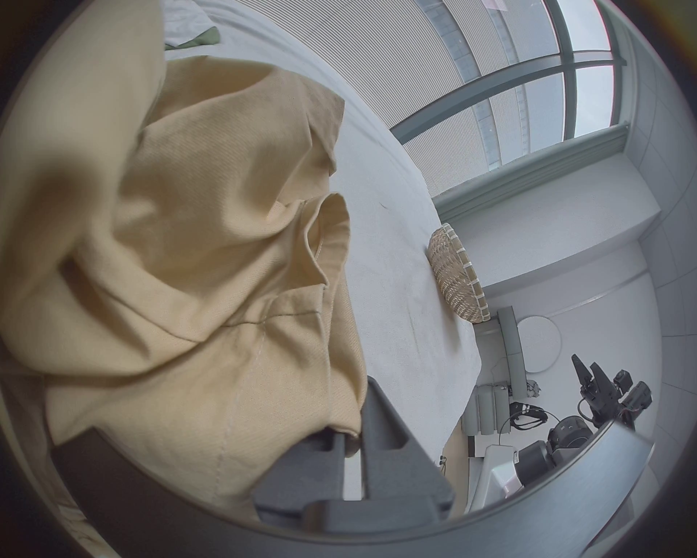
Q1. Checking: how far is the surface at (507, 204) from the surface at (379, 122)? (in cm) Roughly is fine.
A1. 157 cm

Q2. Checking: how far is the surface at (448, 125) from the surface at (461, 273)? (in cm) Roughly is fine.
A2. 134 cm

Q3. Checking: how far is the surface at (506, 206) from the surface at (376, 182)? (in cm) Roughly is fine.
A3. 192 cm

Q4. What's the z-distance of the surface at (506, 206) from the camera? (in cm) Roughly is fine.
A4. The camera is 143 cm from the surface at (506, 206).

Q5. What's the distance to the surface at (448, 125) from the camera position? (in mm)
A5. 993 mm or so.

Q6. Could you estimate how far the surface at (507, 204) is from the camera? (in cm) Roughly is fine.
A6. The surface at (507, 204) sits about 142 cm away.

